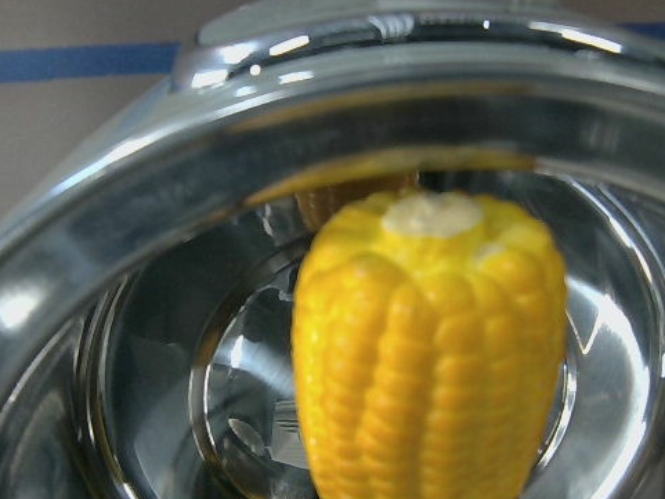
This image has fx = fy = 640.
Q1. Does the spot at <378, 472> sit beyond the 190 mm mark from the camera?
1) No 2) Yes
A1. 1)

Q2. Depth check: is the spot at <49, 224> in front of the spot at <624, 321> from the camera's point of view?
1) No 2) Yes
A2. 2)

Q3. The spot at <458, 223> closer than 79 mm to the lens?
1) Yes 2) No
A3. 2)

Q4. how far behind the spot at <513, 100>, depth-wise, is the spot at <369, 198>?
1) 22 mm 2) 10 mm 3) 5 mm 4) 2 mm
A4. 1)

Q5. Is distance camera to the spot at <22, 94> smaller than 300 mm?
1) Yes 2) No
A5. 1)

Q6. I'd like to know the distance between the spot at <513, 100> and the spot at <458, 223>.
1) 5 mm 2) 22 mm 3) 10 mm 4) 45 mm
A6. 2)

